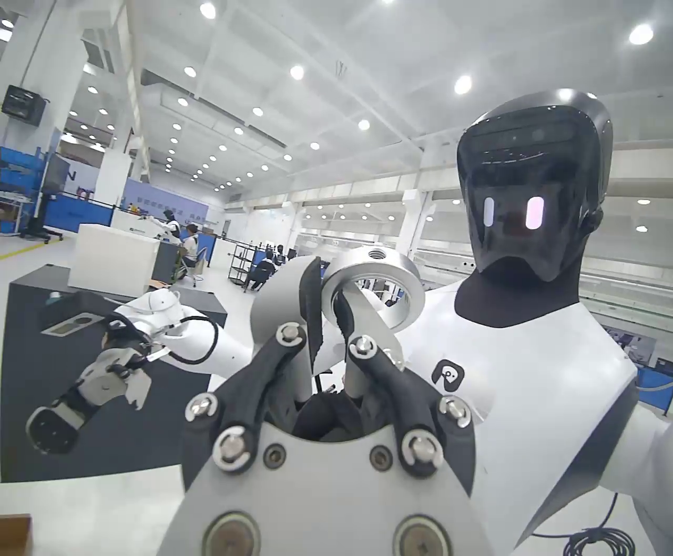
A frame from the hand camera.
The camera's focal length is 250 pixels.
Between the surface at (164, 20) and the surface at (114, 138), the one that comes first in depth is the surface at (164, 20).
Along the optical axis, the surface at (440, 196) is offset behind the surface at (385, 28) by 9.5 feet.
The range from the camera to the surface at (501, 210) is 1.0 feet.
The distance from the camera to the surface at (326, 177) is 25.0 feet.
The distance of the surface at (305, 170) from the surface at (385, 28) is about 15.4 feet.
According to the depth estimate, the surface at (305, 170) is 25.2 feet from the camera.
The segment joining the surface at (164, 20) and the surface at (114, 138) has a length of 10.7 feet.
